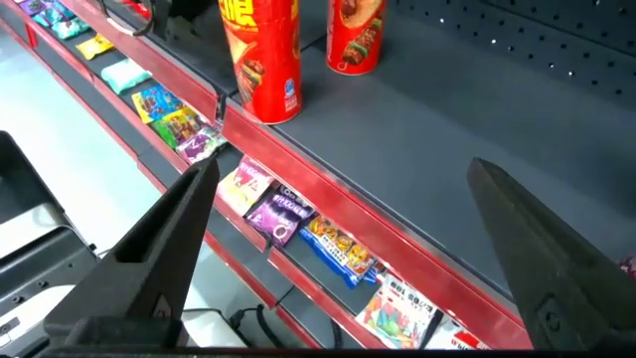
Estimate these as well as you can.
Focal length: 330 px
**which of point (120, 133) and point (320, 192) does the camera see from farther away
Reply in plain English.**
That would be point (120, 133).

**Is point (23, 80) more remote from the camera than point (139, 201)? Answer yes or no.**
yes

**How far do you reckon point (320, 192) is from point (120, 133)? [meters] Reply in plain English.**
Roughly 1.36m.

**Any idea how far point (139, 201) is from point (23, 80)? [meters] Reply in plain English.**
Roughly 1.09m.

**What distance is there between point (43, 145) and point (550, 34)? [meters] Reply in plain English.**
Around 1.90m, point to point.

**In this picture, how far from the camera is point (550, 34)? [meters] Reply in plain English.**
Maybe 0.38m.

